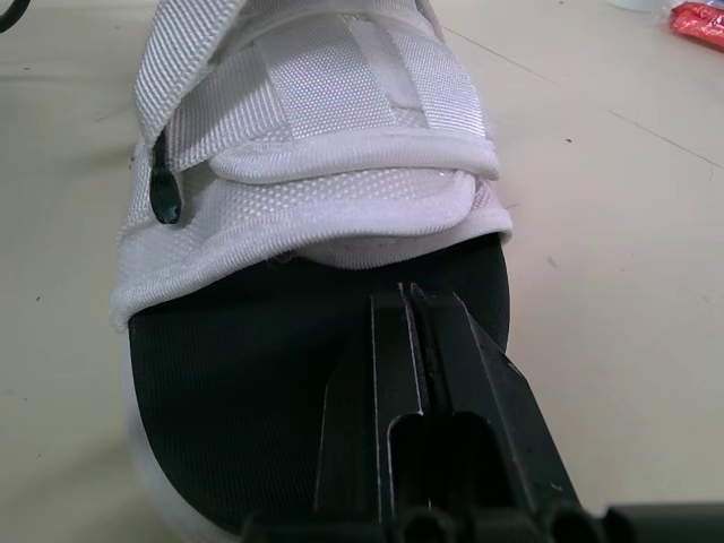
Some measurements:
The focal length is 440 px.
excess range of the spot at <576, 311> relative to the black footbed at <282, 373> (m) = 0.031
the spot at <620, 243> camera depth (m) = 0.152
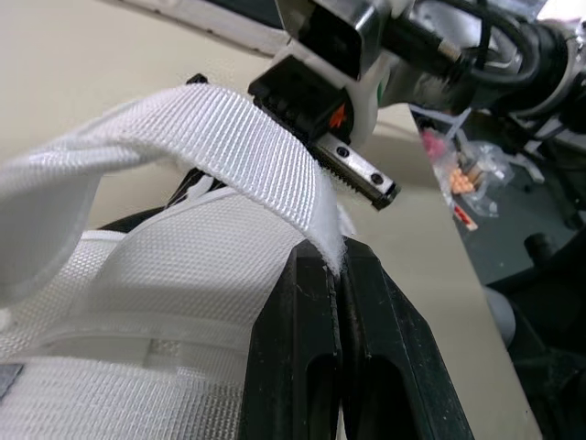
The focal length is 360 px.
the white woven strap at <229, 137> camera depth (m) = 0.071
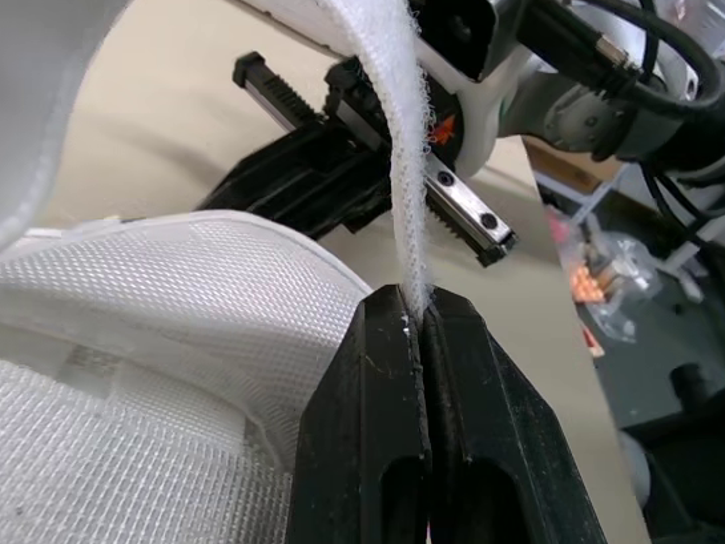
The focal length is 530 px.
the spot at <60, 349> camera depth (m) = 0.100
